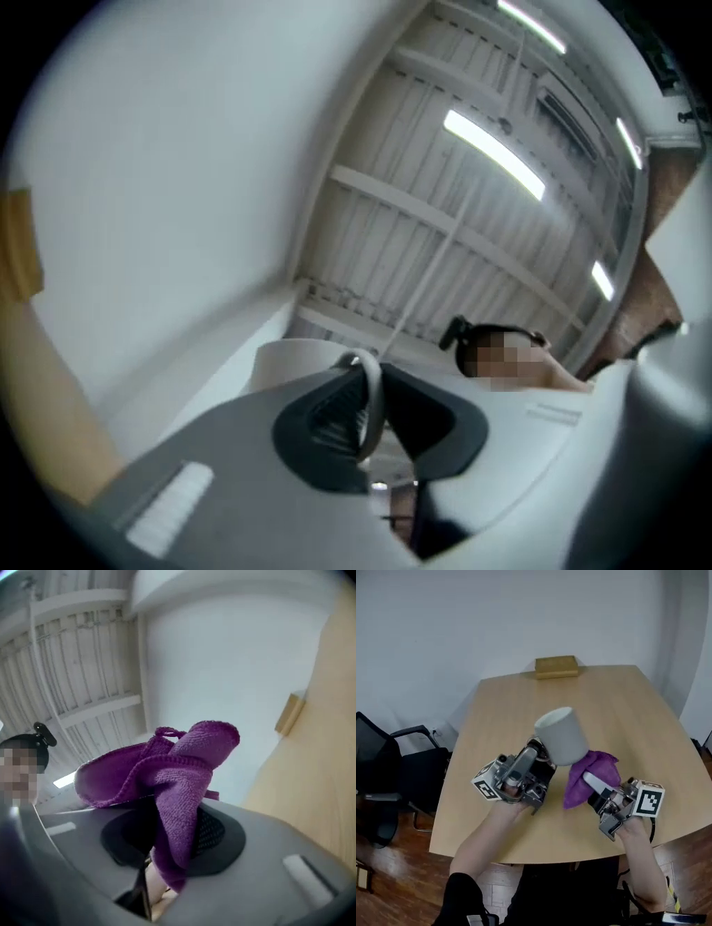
The camera sees the ribbed ceiling at (490, 168) at a depth of 1.47 meters.
Looking through the camera, the point at (383, 260) is about 1.99 meters away.
Of the point at (455, 152) and the point at (507, 250), the lower depth value goes to the point at (455, 152).
As far as I can tell, the point at (333, 321) is 1.97 meters from the camera.
